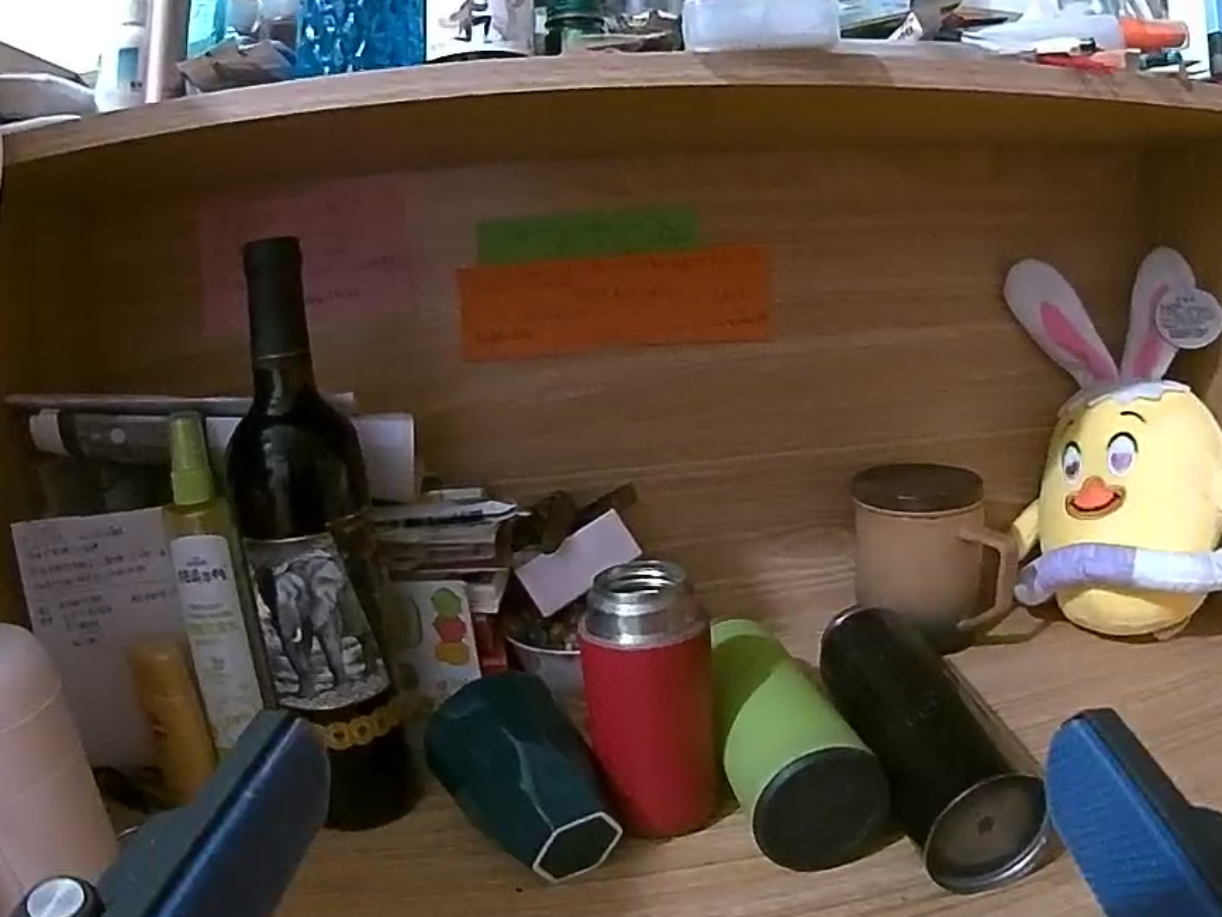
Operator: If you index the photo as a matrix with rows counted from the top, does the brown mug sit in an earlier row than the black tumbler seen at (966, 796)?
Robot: Yes.
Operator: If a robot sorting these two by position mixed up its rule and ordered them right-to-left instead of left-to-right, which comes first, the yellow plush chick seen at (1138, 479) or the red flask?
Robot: The yellow plush chick.
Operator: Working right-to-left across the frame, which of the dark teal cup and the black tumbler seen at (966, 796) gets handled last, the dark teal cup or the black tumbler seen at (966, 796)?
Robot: The dark teal cup.
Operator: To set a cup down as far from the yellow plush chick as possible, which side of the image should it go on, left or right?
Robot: Left.
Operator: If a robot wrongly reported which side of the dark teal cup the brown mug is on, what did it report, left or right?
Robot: Left.
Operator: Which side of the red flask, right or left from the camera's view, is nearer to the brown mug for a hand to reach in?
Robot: Right.
